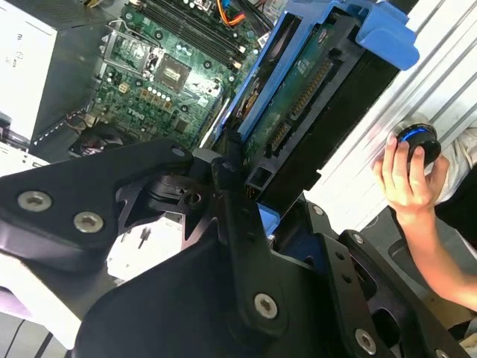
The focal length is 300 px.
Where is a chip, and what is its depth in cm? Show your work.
Position in the image: (173, 72)
Opposite edges: (158, 66), (186, 80)
Span in pixels = sqrt((186 - 158)^2 + (80 - 66)^2) = 31 px
Physical span: about 4.2 cm
Distance = focal length * physical span / span in pixels = 300 * 4.2 / 31 = 40.6 cm
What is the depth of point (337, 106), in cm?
9.7
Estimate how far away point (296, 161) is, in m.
0.110
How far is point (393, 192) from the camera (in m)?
0.482
